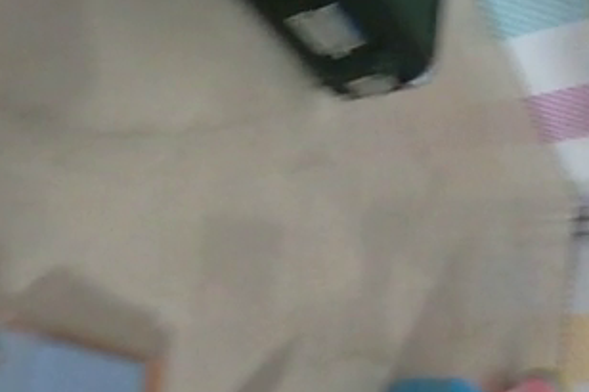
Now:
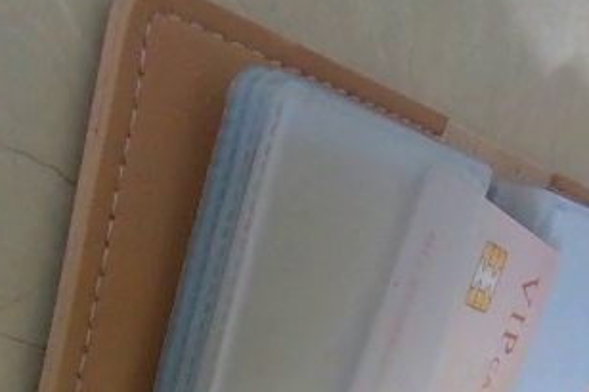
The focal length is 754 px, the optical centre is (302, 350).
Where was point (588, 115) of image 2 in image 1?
[100, 286]
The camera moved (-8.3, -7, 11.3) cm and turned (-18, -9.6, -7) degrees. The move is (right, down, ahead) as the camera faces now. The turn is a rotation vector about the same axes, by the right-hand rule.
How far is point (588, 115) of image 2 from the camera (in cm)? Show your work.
In image 1: (100, 286)
Lens distortion: small
Corrected for the turn = (100, 286) rotated by (18, 9.6, 7) degrees = (245, 20)
Disparity in x = 245 - 588 = -343 px
Pixels from centre = 245 - 302 = -57 px
Depth = (focal length * move right - pixels from centre * move ahead) / disparity = (754 * (-8.3) - (-57) * 11.3) / (-343) = (-6258.2 - (-644.1)) / (-343) = -5614.1 / (-343) = 16.4 cm
